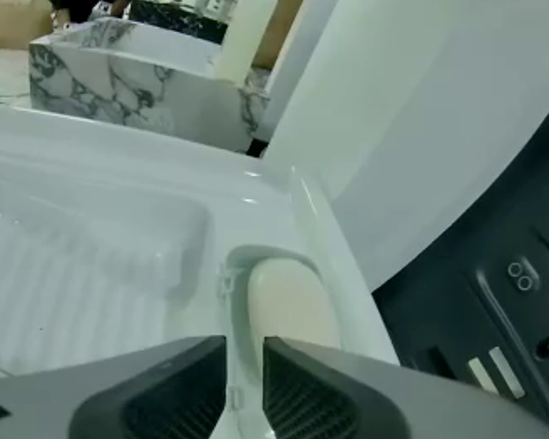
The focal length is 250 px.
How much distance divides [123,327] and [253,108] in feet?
1.436

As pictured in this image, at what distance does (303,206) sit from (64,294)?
217 millimetres

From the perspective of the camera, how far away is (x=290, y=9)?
3.274 ft

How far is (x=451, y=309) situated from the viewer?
37.7 centimetres

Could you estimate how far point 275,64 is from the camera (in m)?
1.084

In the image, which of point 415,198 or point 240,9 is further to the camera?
point 240,9

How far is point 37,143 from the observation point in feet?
0.543

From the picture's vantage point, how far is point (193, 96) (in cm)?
42.2

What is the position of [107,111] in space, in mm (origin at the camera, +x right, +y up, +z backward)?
(-309, 203, -392)

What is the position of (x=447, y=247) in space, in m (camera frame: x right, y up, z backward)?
(0.298, -0.048, -0.394)

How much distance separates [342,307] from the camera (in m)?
0.176

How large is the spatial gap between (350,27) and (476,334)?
481mm

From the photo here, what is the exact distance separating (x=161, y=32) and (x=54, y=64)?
451 millimetres

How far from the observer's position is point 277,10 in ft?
3.274

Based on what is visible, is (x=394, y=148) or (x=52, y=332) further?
(x=394, y=148)

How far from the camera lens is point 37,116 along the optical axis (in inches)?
6.82

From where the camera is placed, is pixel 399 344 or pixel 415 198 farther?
pixel 399 344

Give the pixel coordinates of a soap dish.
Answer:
(238,289)
